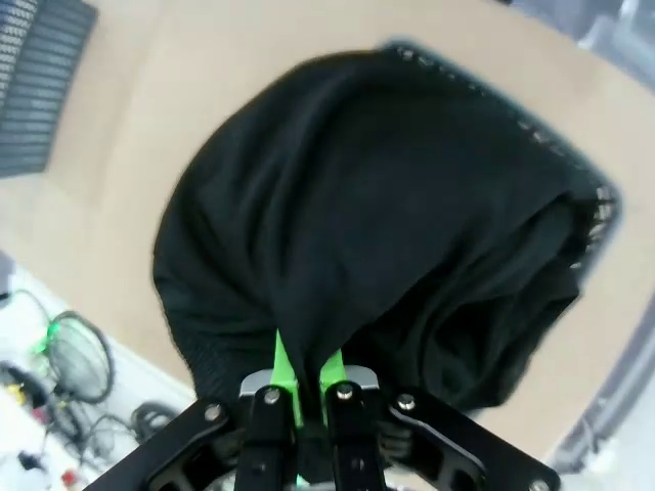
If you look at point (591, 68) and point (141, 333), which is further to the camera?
point (141, 333)

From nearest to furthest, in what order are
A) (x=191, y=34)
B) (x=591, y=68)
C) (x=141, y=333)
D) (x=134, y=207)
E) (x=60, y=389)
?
(x=591, y=68) → (x=191, y=34) → (x=134, y=207) → (x=141, y=333) → (x=60, y=389)

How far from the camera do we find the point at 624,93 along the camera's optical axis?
0.948 ft

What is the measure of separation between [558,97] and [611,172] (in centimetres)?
10.0

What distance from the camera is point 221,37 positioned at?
1.227ft

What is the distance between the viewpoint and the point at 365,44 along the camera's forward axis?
34.5 cm

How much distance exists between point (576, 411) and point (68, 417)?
3.769ft

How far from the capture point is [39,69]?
35.5 cm

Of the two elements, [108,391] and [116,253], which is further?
[108,391]

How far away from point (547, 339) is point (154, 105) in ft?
1.78

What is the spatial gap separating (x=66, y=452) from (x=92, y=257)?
0.74 metres

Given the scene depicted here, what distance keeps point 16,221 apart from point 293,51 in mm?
573

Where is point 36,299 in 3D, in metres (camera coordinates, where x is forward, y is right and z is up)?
(0.714, -0.718, -0.111)

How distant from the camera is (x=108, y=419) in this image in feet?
2.44

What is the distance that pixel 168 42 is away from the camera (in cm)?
38.8

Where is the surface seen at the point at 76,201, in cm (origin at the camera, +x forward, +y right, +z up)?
(46.2, -37.4, 7.9)

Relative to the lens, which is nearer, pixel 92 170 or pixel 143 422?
pixel 92 170

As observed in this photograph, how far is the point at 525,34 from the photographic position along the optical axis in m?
0.30

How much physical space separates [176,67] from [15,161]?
0.28m

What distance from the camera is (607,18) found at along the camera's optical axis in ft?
2.67

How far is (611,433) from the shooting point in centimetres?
112.6

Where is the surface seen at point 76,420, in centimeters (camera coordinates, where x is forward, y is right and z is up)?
(77.6, -68.4, -45.4)

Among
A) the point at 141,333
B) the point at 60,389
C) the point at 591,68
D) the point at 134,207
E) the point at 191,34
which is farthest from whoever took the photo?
the point at 60,389
